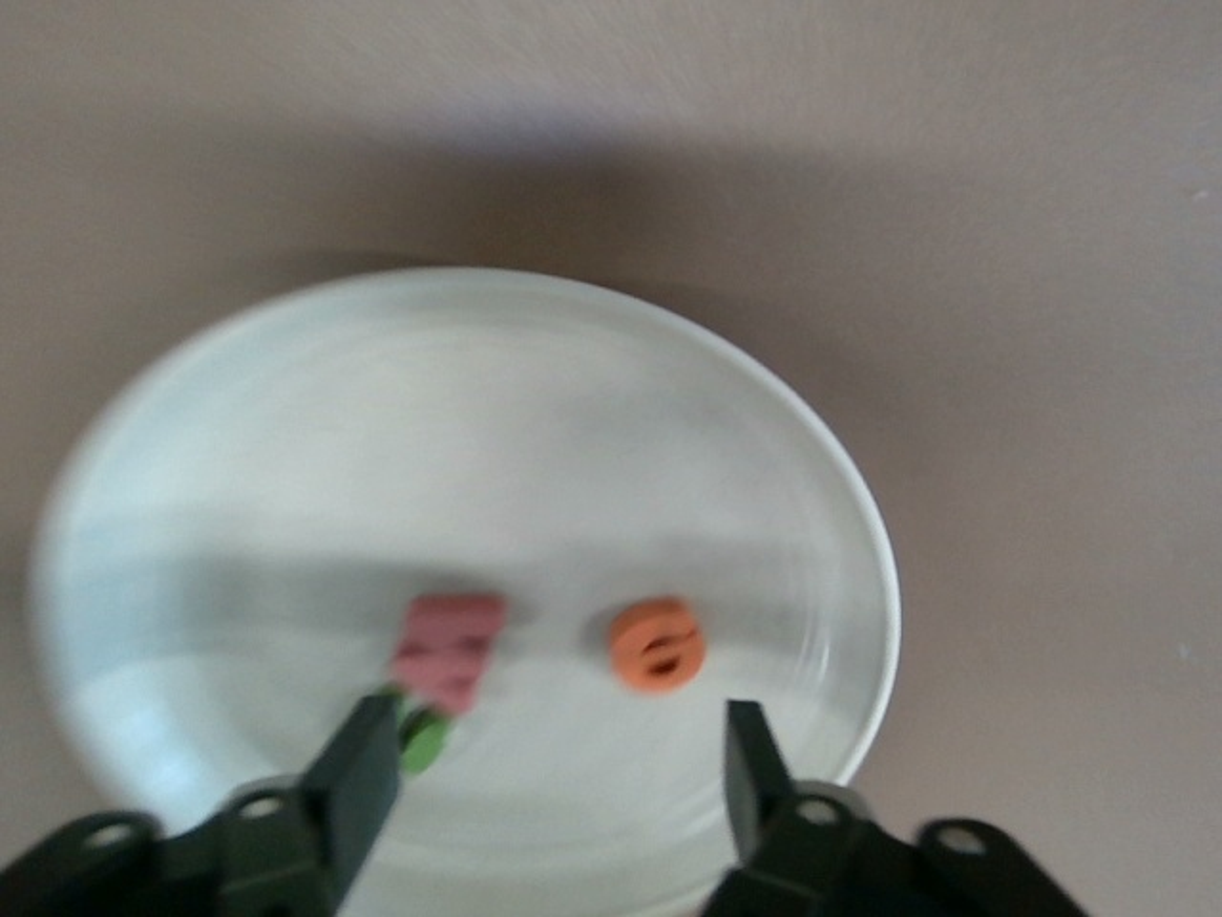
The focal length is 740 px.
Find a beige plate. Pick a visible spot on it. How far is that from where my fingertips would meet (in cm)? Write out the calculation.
Where the fingertips would meet: pixel (567, 730), depth ≈ 16.4 cm
Beige plate: pixel (230, 440), depth ≈ 16.5 cm
Ahead = object depth − fingertip depth = 16.5 − 16.4 = 0.1 cm
Right of the fingertips ≈ -7.6 cm
Down from the fingertips ≈ -6.4 cm
Distance = √(ahead² + right² + down²) = √(0.1² + (-7.6)² + (-6.4)²) = 9.9 cm
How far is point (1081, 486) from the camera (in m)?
0.190
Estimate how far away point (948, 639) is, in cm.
20.9
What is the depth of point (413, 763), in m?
0.205
